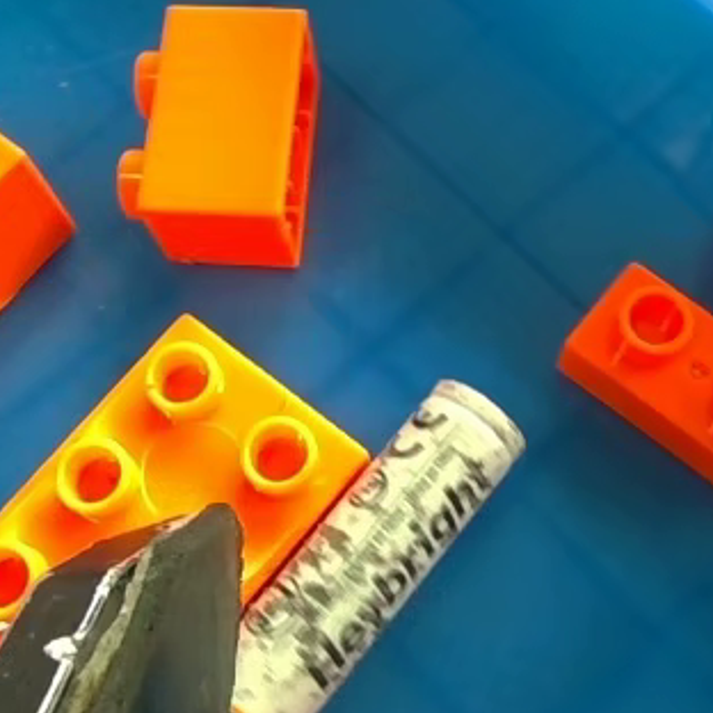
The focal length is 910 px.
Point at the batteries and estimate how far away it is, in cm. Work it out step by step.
Position in the image: (364, 549)
Endpoints: (318, 526), (407, 598)
Size in pixels = sqrt((407 - 318)**2 + (598 - 526)**2) = 114 px
Actual size ~ 1.4 cm
Distance from the camera = focal length * actual size / size in pixels = 910 * 1.4 / 114 = 11.2 cm
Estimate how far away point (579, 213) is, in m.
0.128
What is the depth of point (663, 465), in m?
0.118
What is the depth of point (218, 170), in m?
0.114
